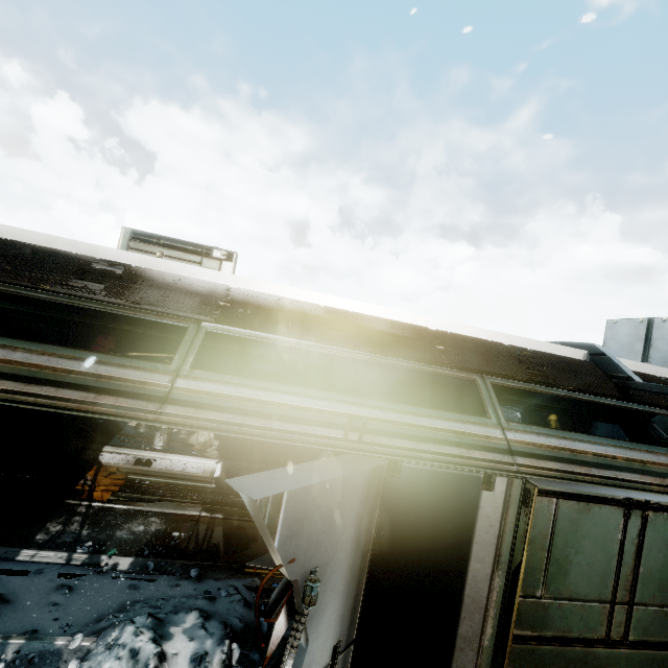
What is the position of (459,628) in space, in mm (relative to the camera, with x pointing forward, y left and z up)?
(3260, -1228, -2878)

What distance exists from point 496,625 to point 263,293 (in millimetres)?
5091

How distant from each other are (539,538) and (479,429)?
110 cm

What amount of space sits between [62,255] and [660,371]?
11.6 m

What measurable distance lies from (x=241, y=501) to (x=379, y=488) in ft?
20.3

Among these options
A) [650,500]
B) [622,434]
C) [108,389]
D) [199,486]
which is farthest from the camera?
[622,434]

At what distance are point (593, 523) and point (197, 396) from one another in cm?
410

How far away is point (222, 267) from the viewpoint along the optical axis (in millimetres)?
8250

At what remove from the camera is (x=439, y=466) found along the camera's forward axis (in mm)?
3232

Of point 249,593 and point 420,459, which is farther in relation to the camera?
point 249,593

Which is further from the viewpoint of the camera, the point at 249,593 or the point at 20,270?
the point at 249,593

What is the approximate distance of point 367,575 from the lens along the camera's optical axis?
302 cm

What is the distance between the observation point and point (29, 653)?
3391 millimetres

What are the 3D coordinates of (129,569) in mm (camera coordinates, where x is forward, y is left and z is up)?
(5242, 3203, -3694)

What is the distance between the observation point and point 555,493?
3264 mm

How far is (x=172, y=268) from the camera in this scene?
221 inches

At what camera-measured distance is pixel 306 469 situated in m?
2.51

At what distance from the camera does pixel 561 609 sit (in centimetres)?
328

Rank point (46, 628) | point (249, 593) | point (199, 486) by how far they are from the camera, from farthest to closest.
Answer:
1. point (199, 486)
2. point (249, 593)
3. point (46, 628)

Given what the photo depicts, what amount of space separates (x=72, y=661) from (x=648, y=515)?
19.9 ft

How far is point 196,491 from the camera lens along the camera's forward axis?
8016 millimetres

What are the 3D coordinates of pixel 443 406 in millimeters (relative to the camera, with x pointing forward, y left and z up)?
(12086, -3947, -2625)

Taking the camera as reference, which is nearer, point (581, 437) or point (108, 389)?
point (108, 389)
